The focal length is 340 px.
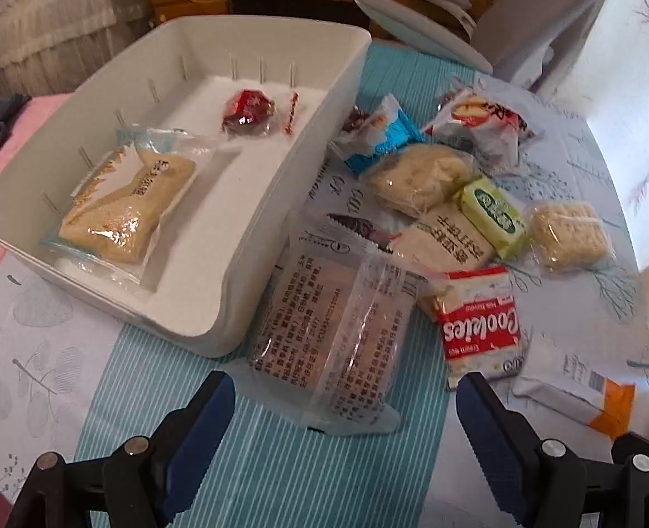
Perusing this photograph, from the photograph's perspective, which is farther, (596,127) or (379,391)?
(596,127)

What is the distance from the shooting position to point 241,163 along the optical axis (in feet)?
0.956

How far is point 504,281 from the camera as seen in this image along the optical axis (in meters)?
0.220

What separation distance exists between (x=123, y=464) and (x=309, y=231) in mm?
161

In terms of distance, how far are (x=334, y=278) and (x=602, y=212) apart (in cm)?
34.1

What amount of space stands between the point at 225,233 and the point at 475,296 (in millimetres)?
185

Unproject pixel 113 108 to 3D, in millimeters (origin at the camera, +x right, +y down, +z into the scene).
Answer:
(-220, -165, 283)

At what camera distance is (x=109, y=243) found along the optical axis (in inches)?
8.66

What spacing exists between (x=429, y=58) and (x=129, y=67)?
39.5 centimetres

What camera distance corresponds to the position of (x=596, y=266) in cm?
25.8

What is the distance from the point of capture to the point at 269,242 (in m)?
0.195

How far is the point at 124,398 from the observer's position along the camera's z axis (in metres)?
0.188

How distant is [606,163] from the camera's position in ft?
1.151

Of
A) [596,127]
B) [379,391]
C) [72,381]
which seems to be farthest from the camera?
[596,127]

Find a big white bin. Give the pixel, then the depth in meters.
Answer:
[232,255], 0.143 meters

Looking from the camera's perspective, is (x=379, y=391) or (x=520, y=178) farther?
(x=520, y=178)

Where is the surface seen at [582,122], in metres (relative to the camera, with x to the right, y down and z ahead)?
(0.402, -0.234, 0.396)

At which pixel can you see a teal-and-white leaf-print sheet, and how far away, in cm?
(288, 495), 16.7 cm

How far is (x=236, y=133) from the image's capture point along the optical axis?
310 mm

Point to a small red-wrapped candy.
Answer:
(248, 113)
